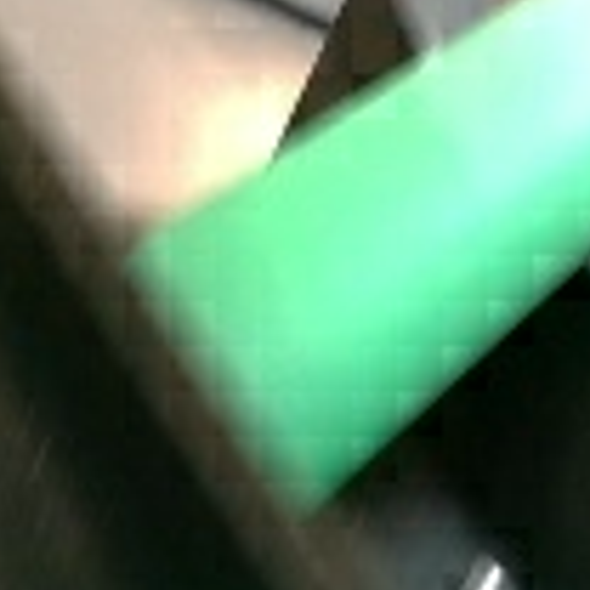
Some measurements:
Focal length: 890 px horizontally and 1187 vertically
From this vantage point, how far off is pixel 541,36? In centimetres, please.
16.3 cm
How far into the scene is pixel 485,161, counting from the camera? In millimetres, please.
146 mm
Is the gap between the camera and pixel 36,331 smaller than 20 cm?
yes
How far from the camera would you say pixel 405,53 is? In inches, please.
7.9 in
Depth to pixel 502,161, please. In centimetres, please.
14.7 cm
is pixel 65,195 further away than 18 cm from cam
no
